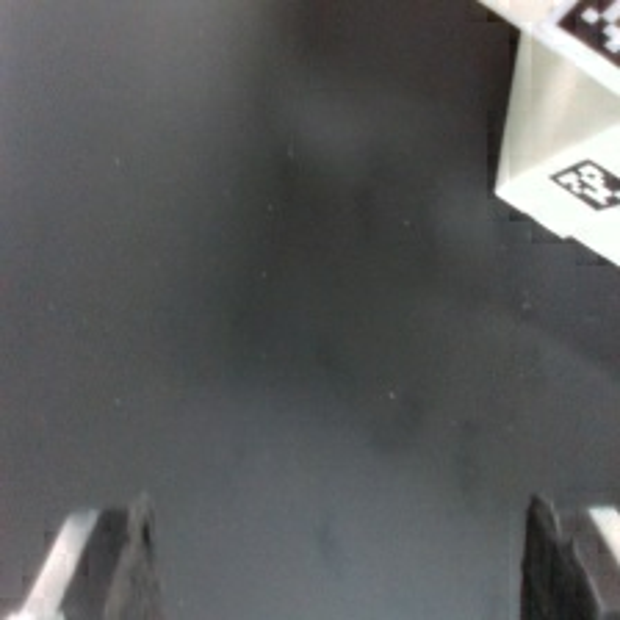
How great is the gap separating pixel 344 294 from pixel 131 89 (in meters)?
0.090

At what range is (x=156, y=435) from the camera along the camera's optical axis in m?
0.161

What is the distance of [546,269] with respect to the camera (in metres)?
0.175

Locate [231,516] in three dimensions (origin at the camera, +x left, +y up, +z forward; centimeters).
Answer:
(3.1, -4.4, 16.4)

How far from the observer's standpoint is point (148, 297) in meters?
0.161

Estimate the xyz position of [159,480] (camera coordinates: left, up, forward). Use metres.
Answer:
(0.057, -0.036, 0.161)

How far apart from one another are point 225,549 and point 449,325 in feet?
0.323

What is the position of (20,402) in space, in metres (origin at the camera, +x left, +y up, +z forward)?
(0.105, -0.020, 0.157)

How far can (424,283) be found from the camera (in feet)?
0.561

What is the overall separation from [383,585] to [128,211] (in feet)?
0.407

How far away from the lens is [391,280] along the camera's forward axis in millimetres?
170

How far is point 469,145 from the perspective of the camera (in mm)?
173

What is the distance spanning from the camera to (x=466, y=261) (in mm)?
173

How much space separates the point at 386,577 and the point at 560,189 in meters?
0.102

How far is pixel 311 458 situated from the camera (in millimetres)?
166

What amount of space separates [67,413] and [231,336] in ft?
0.197

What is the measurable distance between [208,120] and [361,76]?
0.194 feet

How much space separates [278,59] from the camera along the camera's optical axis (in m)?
0.167
